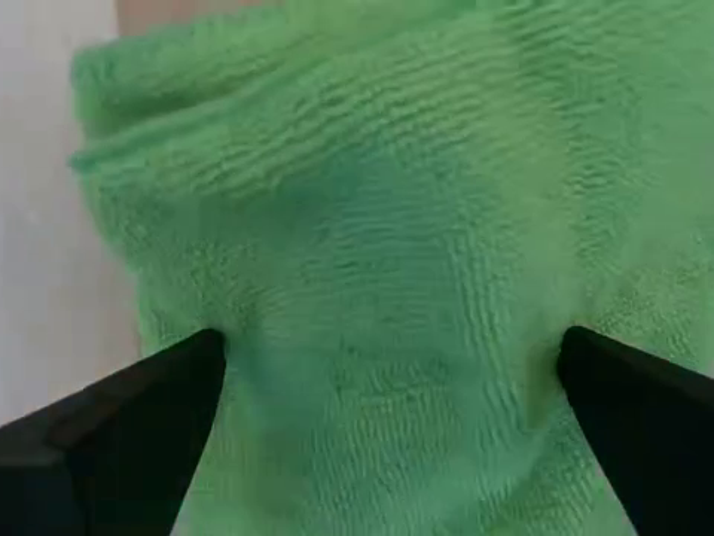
the spot at (692,426) camera range (centimeters): 6.9
viewer distance to the spot at (567,177) (centimeters): 11.0
depth reading for the microfiber cloth seen at (400,255) (centimeters): 10.6
the microfiber cloth seen at (400,255) distance from the spot at (479,73) (centimeters): 4.1
the spot at (304,97) camera depth (centimeters): 9.6
